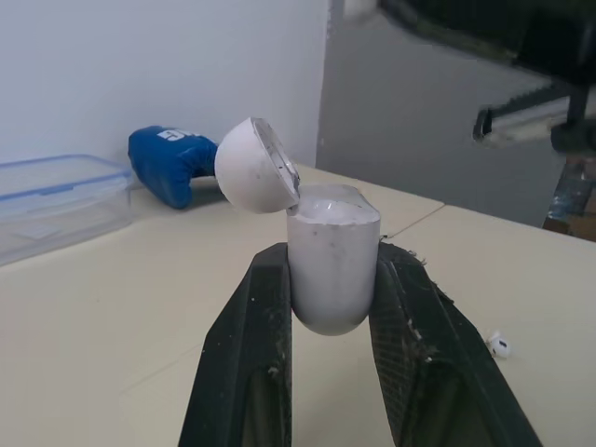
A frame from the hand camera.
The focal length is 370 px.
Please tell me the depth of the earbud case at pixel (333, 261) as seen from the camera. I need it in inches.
It's roughly 2.9 inches from the lens.

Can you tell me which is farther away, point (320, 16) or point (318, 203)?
Point (320, 16).

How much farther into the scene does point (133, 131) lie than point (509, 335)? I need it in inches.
Close to 9.3 inches.

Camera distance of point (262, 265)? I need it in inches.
The depth is 3.1 inches.

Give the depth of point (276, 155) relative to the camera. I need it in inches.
Looks like 2.9 inches.

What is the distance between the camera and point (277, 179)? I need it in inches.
Point (277, 179) sits about 2.8 inches away.

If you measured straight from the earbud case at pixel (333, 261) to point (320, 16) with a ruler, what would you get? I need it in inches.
Close to 34.3 inches.

